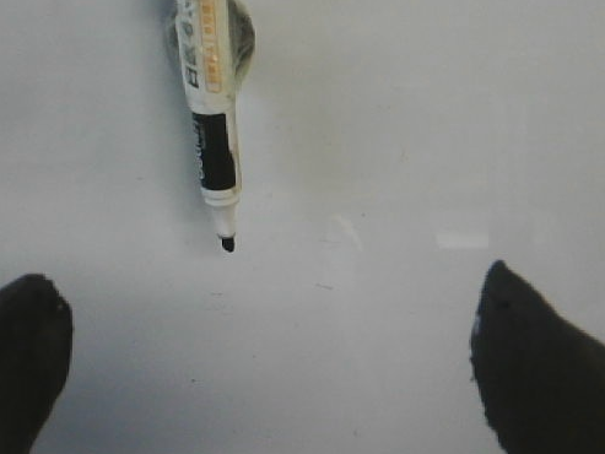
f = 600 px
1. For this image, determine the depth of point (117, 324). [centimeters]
~28.0 centimeters
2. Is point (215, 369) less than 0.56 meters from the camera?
yes
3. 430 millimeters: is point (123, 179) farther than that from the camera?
no
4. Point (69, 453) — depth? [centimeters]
~32.8 centimeters
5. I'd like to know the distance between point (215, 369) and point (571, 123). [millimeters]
~193 millimeters
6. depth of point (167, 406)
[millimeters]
~312 millimeters
